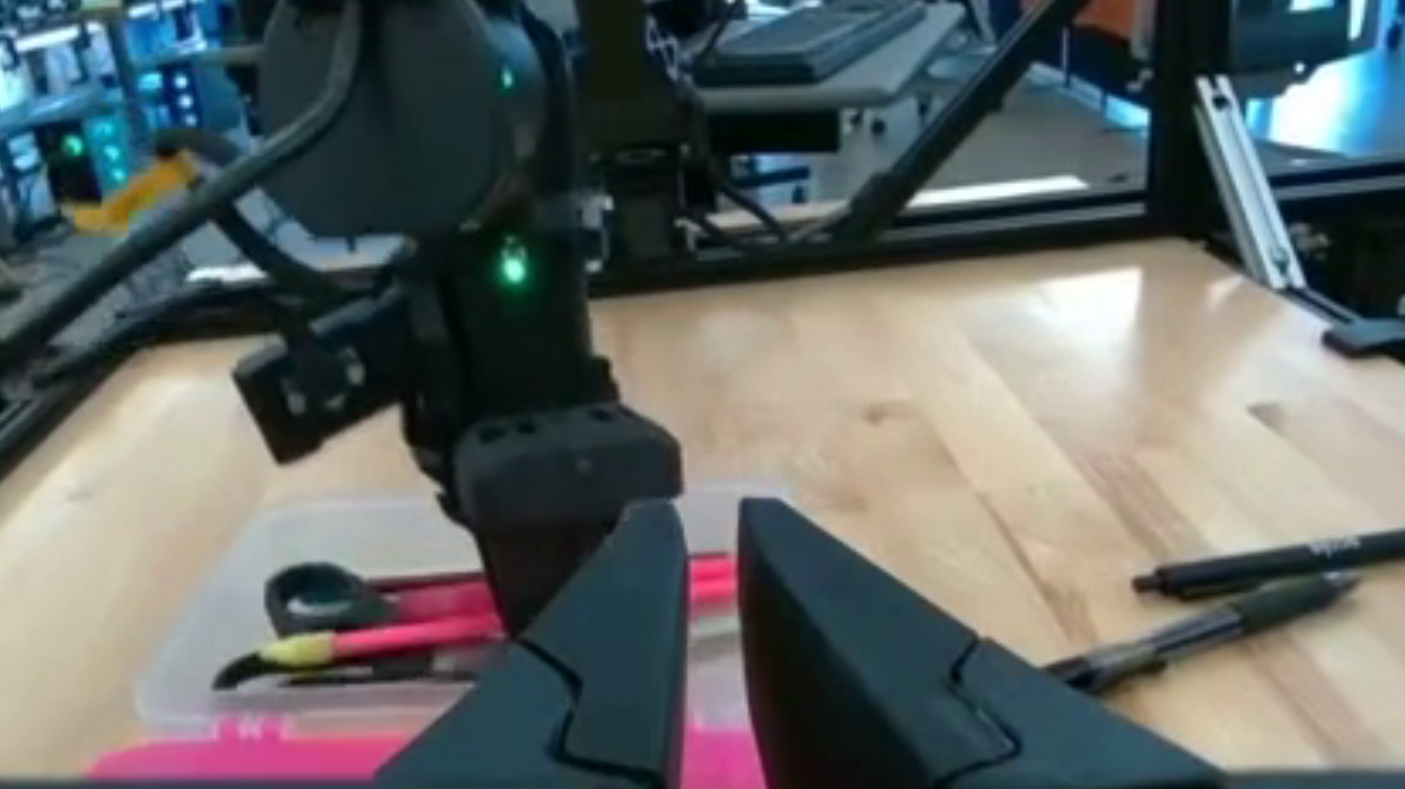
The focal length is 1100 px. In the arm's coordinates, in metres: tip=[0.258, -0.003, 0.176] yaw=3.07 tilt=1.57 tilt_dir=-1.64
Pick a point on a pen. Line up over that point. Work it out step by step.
Pen: pixel (1223, 573)
Spot straight below the gripper: below the picture
Error right in the picture ≈ 0.194 m
Error up in the picture ≈ 0.242 m
Picture right, in the arm's axes = (cos(yaw), sin(yaw)) = (cos(3.07), sin(3.07)) = (-0.997, 0.072)
Picture up, in the arm's axes = (-sin(yaw), cos(yaw)) = (-0.072, -0.997)
Move = error right · picture right + error up · picture up = 0.194 · (-0.997, 0.072) + 0.242 · (-0.072, -0.997) = (-0.211, -0.227) m
Goal = tip + move = (0.258, -0.003) + (-0.211, -0.227) = (0.047, -0.230) m
Length of the move = √((-0.211)² + (-0.227)²) = 0.310 m
Already lined up (within 0.02 m)? 0.310 ≥ 0.02, so no
